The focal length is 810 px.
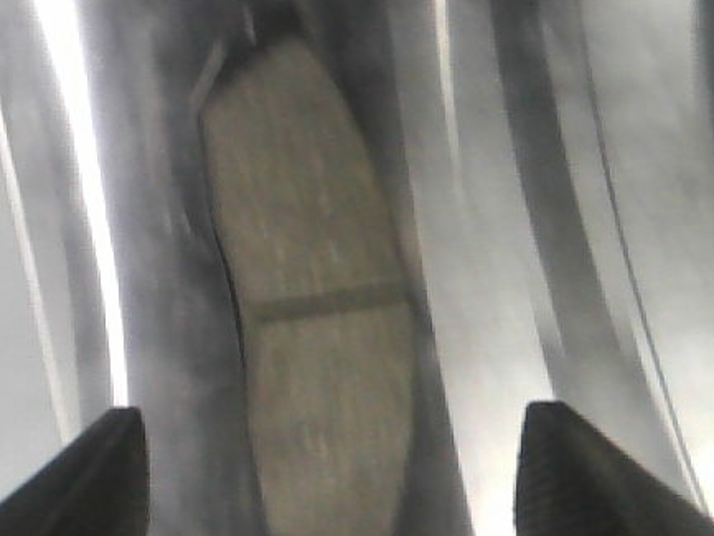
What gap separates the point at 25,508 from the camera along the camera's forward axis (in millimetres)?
89

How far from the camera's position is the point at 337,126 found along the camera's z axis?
0.164 meters

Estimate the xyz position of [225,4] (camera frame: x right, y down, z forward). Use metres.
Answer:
(-0.026, -0.052, 0.159)

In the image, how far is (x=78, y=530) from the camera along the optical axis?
3.50 inches

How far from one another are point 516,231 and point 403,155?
2.9 cm

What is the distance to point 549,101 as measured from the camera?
16.7 cm

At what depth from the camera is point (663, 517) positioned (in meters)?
0.085

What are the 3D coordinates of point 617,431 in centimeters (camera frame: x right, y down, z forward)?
(5.6, 3.5, 17.8)

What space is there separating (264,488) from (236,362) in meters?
0.028

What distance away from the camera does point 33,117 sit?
0.552 feet

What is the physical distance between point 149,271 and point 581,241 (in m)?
0.091

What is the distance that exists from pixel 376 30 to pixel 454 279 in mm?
54

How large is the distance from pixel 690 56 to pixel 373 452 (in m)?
0.107

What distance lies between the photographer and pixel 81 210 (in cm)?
16.6

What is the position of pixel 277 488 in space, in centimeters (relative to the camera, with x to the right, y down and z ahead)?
(-1.7, 4.7, 17.2)

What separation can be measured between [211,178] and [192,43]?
0.088ft

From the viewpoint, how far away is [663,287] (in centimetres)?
17.6

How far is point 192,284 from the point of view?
0.163m
